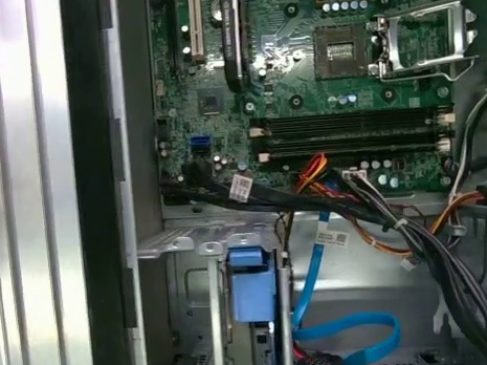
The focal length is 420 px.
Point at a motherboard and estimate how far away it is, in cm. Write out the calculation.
Pixel: (266, 47)
Edges: (154, 77), (444, 77)
Span in pixels = 444 - 154 = 290 px
Real span ~ 23.8 cm
Distance = focal length * real span / span in pixels = 420 * 23.8 / 290 = 34.5 cm
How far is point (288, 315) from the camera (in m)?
0.23
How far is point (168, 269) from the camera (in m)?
0.38
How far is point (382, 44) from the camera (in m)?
0.33
